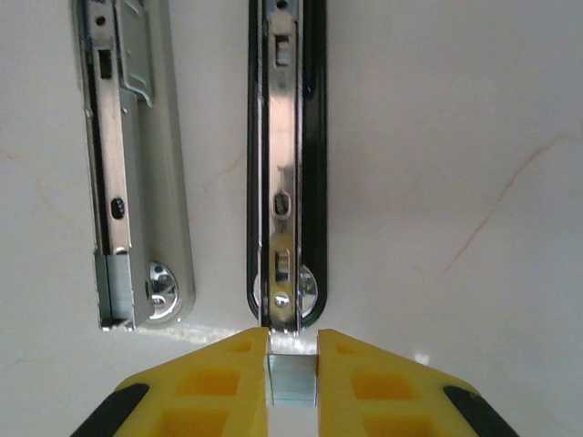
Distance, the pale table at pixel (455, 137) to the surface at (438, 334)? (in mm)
88 mm
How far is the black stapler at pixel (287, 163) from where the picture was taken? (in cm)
13.1 cm
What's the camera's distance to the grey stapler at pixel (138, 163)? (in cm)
14.4 cm
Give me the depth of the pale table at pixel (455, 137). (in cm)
15.0 cm
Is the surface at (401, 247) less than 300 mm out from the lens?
yep
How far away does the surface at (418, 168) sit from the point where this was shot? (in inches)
6.0 in
